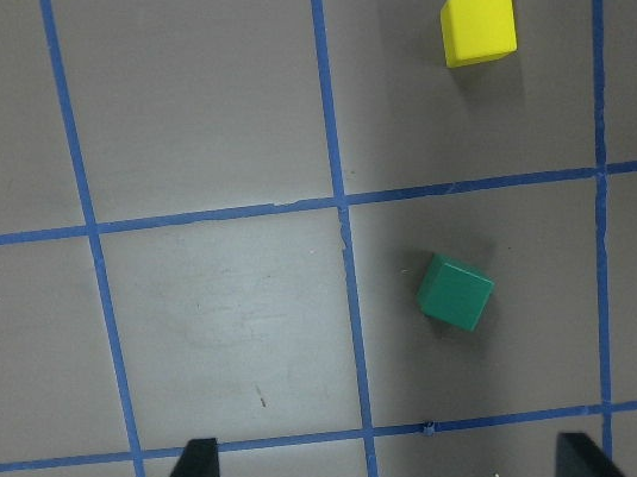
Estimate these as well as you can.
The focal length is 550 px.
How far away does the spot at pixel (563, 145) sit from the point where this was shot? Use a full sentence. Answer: The estimated depth of the spot at pixel (563, 145) from the camera is 49.5 cm.
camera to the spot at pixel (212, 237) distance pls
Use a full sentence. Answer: Relative to the camera, the spot at pixel (212, 237) sits at a depth of 52.6 cm.
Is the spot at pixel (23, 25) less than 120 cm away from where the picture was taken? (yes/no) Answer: Yes.
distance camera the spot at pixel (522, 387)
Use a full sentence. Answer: The estimated depth of the spot at pixel (522, 387) from the camera is 53.8 cm.
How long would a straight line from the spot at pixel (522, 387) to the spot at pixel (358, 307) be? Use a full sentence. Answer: distance from the spot at pixel (522, 387) to the spot at pixel (358, 307) is roughly 18.2 cm
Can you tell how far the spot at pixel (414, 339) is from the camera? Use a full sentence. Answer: As far as I can tell, the spot at pixel (414, 339) is 53.4 cm from the camera.
